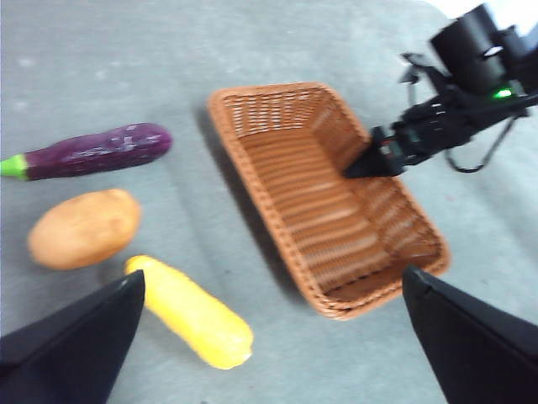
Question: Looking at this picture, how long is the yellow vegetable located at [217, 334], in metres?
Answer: close to 0.135 metres

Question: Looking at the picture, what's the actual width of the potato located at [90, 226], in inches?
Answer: 2.3 inches

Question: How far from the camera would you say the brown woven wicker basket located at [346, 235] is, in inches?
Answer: That's 18.7 inches.

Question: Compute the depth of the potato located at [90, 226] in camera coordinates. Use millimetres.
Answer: Depth: 321 millimetres.

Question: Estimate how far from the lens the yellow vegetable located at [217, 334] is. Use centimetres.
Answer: 31.8 centimetres.

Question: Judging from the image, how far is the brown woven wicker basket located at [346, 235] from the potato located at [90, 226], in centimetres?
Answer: I'd say 29.0 centimetres.

